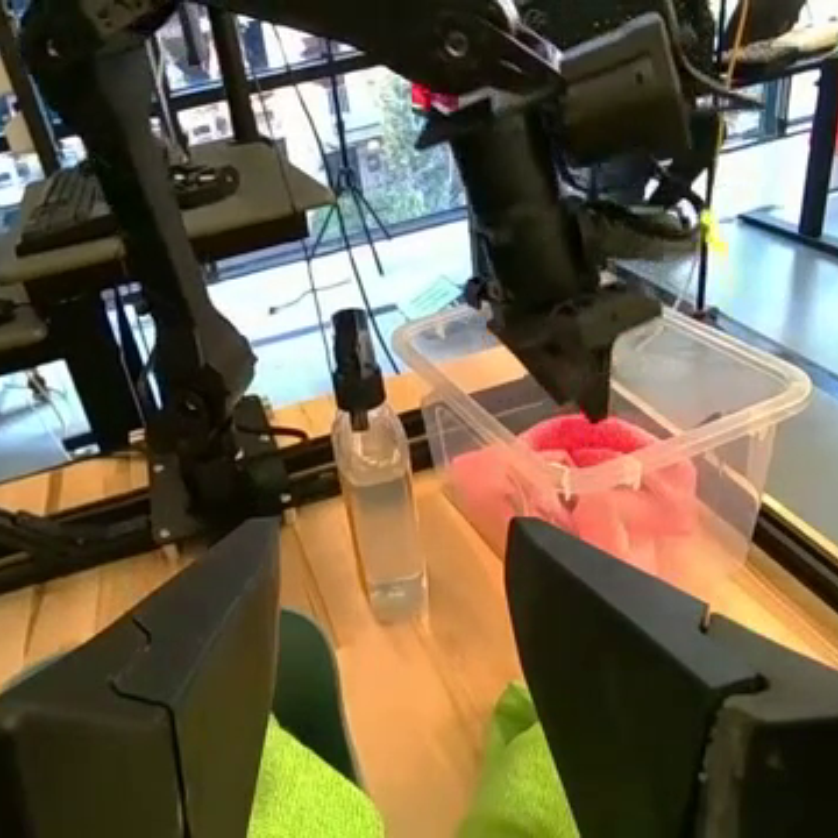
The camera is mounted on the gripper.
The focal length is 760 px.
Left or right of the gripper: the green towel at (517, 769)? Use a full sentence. The side of the gripper that the green towel at (517, 769) is on is the right.
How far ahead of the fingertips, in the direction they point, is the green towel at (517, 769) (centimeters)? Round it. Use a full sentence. For the fingertips to be even with the green towel at (517, 769), the arm must advance 22 cm.
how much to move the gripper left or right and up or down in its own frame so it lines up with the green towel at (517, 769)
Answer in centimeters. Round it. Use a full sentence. To center the green towel at (517, 769) on the tool axis, the gripper moves 9 cm to the right and 26 cm down.
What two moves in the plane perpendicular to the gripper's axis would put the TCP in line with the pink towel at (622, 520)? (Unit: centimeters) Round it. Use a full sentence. To line the gripper up with the pink towel at (622, 520) in its own frame, it should move 17 cm to the right and 17 cm down.
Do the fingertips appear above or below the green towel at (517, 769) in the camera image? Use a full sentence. In the camera image, the fingertips are above the green towel at (517, 769).
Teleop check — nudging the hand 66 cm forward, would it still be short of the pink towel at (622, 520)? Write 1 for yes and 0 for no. 0
